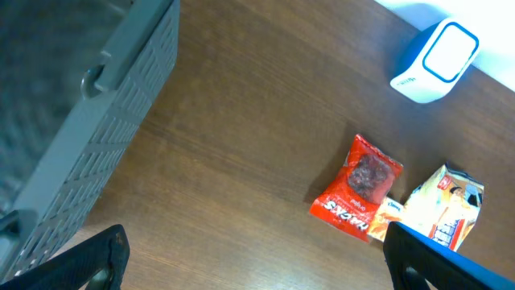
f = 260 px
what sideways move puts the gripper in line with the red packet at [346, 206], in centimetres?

15.1 centimeters to the right.

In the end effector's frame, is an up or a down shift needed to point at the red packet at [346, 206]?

Down.

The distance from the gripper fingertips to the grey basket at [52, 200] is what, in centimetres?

12.9 centimeters.

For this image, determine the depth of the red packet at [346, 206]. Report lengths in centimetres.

44.7 centimeters.

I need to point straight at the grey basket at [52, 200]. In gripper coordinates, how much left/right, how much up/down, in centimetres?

11.8 centimeters to the left, then 2.2 centimeters down.

